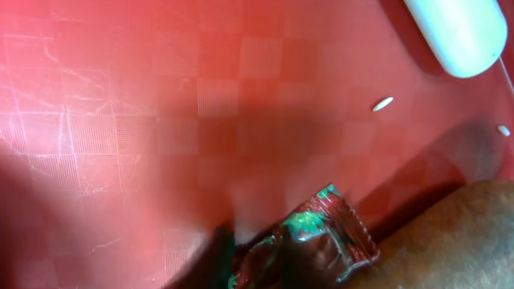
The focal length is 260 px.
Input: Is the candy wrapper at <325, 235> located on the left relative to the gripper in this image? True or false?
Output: false
